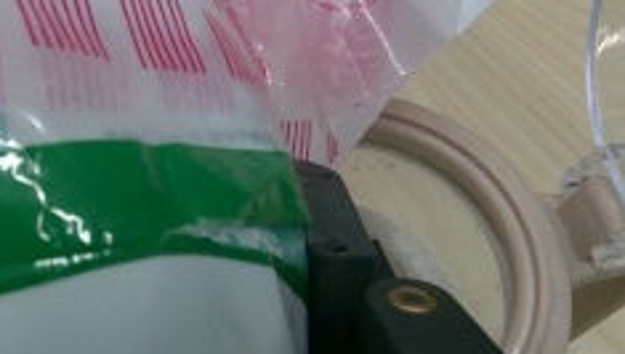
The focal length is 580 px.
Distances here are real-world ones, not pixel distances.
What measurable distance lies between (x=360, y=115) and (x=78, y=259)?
0.07 meters

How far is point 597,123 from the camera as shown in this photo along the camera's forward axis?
0.11 m

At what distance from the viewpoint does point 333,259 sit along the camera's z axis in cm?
7.6

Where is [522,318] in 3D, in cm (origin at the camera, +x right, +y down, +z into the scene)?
(3.8, 2.6, 11.3)

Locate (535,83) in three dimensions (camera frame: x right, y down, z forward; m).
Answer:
(0.095, -0.040, 0.264)

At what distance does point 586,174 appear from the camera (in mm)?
119

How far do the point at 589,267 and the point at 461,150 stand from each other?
0.111ft

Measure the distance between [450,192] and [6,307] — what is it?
0.10m

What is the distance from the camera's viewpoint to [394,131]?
0.12m

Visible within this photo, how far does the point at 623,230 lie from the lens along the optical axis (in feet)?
0.37

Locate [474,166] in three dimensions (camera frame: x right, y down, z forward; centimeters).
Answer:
(3.3, -0.2, 12.7)

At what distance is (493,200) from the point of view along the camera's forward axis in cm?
12.5

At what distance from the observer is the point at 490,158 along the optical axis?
0.13 meters

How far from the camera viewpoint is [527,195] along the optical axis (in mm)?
124

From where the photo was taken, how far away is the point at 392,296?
0.247 feet

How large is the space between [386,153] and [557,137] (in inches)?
5.99
